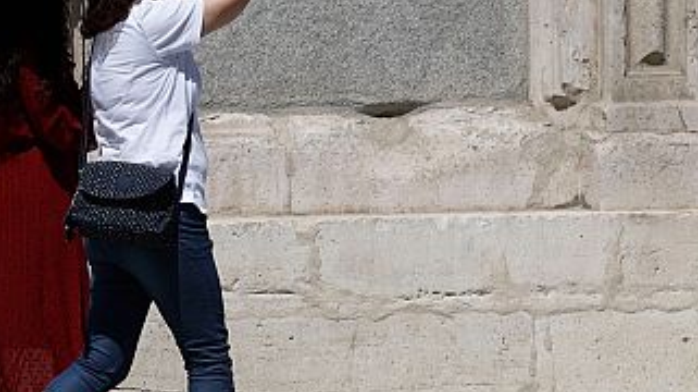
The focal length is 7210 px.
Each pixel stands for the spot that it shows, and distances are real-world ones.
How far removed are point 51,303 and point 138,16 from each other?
106 centimetres

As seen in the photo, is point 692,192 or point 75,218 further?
point 692,192

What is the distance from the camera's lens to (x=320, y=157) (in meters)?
20.4

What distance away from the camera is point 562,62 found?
20.8 m

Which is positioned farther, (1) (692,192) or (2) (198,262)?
(1) (692,192)

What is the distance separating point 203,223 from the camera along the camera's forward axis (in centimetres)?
1760

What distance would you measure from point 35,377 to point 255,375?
205cm

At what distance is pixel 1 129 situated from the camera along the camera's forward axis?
1787cm

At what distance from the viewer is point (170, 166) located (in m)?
17.2

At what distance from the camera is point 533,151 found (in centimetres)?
2065

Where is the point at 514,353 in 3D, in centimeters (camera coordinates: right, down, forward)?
(47, 44, 2032)

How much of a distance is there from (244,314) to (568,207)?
1.18 m

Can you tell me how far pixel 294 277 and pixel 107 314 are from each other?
2.50m

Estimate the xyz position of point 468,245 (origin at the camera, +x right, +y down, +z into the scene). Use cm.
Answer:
(34, 14, 2028)

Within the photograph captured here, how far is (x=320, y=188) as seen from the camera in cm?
2038

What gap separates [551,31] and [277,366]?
150cm

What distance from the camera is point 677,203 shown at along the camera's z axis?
20.6 meters

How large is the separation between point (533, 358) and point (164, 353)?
3.71 ft

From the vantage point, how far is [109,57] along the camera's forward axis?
56.7 feet

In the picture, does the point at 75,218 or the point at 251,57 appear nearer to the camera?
the point at 75,218

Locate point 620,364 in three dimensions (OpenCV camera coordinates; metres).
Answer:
(0.77, 0.48, 20.44)
